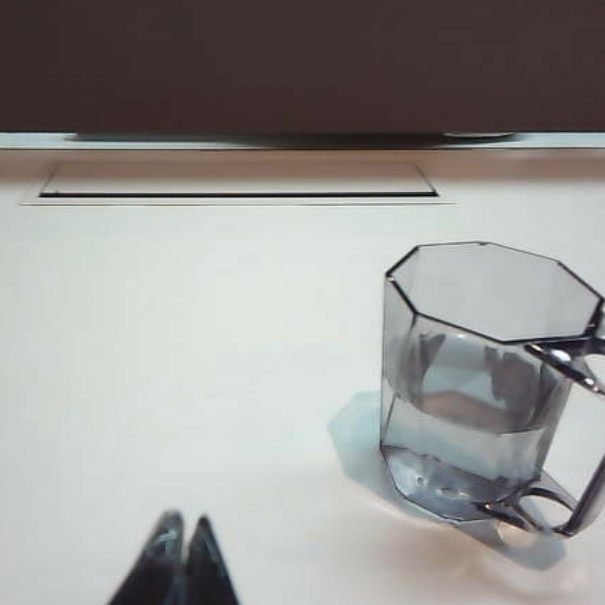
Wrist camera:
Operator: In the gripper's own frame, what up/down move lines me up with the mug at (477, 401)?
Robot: Go 8.0 centimetres down.
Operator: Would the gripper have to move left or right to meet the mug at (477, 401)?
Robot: I'm going with right.
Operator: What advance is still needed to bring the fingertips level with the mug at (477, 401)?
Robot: 13.2 centimetres along the approach axis.
